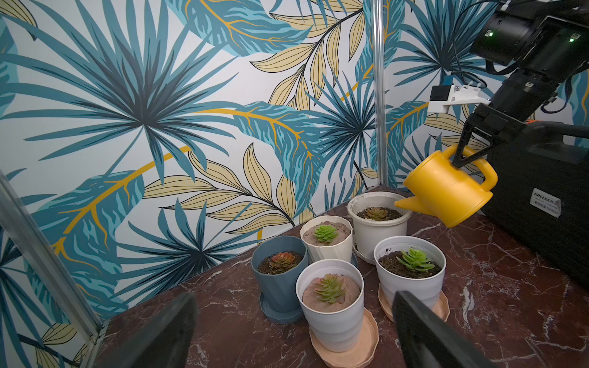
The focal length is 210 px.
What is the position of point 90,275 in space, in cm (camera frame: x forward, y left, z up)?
(56.1, 55.5, -23.7)

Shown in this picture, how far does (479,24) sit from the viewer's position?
1.993ft

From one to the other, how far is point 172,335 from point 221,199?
65.2 centimetres

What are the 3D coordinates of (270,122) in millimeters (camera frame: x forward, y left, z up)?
(736, 84, 203)

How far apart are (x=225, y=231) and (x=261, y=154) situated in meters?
0.283

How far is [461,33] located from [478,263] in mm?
646

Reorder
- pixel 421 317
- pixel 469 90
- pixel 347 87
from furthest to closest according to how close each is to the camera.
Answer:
pixel 347 87, pixel 469 90, pixel 421 317

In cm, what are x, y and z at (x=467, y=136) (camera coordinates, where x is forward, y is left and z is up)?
(36.4, -30.6, 7.7)

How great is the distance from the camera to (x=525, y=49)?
0.295 metres

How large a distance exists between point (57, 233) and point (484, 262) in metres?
1.075

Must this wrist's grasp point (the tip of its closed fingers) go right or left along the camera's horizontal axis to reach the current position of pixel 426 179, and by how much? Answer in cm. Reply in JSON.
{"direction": "right", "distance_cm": 26.0}

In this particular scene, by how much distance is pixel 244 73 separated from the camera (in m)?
0.662

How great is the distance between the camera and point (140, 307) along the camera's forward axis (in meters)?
0.591

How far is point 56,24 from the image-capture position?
1.480ft

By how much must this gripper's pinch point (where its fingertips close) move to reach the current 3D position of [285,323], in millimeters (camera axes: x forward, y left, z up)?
(375, 21, -249)

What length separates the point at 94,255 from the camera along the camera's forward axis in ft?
1.830

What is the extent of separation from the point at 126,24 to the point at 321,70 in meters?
0.593

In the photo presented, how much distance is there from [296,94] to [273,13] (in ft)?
0.799

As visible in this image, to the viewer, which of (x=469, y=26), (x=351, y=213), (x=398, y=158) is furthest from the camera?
(x=398, y=158)

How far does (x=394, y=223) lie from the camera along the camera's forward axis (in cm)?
50.2

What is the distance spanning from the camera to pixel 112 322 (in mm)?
564

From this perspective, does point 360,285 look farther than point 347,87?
No

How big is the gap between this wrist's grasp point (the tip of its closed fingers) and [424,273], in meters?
0.412

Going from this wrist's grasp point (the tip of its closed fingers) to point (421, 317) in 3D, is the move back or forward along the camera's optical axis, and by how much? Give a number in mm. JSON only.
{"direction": "back", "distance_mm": 19}

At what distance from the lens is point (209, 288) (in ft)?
2.001

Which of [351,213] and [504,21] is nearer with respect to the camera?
[504,21]
